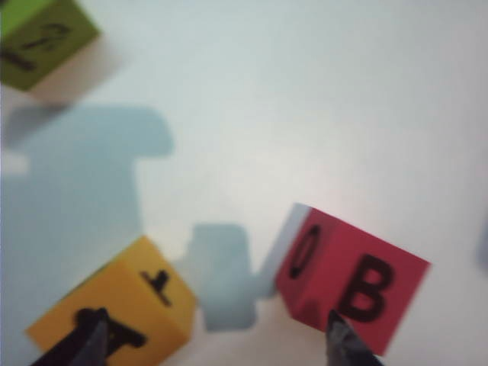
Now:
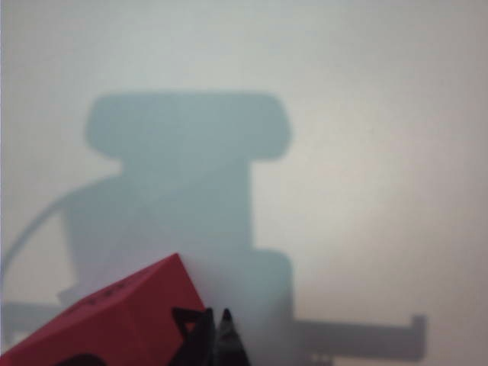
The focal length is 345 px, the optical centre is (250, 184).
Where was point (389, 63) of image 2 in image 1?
[421, 45]
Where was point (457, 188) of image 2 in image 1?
[448, 132]
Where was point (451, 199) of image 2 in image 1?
[444, 138]
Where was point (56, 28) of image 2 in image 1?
out of view
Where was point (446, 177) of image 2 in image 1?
[443, 123]
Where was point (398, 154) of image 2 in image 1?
[418, 104]
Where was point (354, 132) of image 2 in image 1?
[395, 85]
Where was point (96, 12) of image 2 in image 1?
out of view
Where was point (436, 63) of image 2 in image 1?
[447, 52]
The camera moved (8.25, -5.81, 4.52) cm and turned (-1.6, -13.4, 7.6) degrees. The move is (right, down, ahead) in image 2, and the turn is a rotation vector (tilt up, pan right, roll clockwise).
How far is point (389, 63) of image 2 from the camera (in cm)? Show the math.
Match in image 1: (421, 45)
Lens distortion: small
Corrected for the turn = (421, 45) rotated by (1.6, 13.4, -7.6) degrees = (514, -21)
Parallax in x = 514 − 389 = 125 px
Pixels from centre = 514 − 250 = 264 px
Depth = (focal length × move right − pixels from centre × move ahead) / parallax = (345 × 8.25 − 264 × 4.52) / 125 = (2846.25 − 1193.28) / 125 = 1652.97 / 125 = 13.2 cm
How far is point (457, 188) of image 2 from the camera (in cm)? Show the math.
Match in image 1: (448, 132)
Lens distortion: small
Corrected for the turn = (448, 132) rotated by (1.6, 13.4, -7.6) degrees = (564, 74)
Parallax in y = 74 − 188 = -114 px
Pixels from centre = 74 − 184 = -110 px
Depth = (focal length × move down − pixels from centre × move ahead) / parallax = (345 × (-5.81) − (-110) × 4.52) / (-114) = (-2004.45 − (-497.2)) / (-114) = -1507.25 / (-114) = 13.2 cm
